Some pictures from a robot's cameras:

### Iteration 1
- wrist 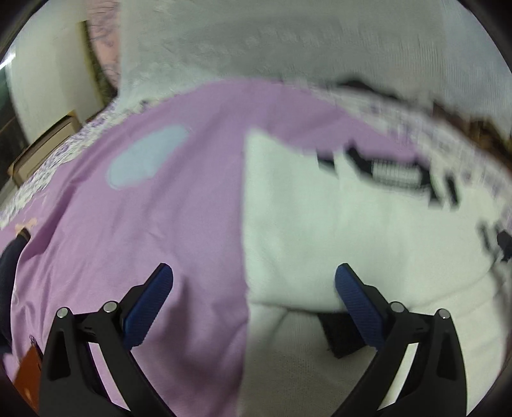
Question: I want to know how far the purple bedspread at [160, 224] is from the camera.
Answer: 166 mm

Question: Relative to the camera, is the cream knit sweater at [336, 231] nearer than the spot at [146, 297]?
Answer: no

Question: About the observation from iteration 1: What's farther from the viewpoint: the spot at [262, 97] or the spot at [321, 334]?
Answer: the spot at [262, 97]

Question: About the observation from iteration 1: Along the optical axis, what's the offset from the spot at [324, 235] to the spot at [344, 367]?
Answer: -65 mm


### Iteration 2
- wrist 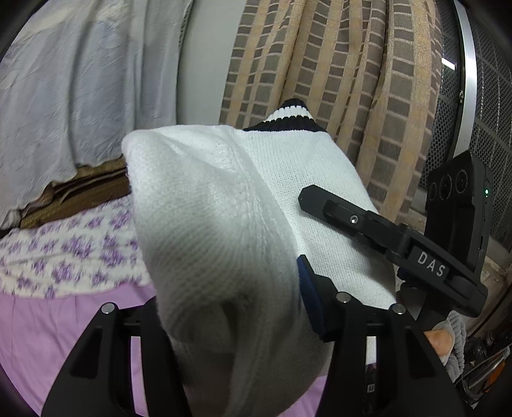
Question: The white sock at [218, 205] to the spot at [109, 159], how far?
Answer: 685 mm

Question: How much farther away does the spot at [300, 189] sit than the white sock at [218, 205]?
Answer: 55 mm

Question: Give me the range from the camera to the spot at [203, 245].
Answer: 69 mm

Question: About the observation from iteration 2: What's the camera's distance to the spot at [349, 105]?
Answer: 367 mm

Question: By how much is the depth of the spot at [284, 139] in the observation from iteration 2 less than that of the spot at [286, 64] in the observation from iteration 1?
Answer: 294 mm

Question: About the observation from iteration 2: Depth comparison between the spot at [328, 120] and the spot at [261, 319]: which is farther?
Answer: the spot at [328, 120]

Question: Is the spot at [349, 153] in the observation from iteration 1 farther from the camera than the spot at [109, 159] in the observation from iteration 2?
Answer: no

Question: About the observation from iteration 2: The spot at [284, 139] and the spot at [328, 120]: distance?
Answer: 403 mm

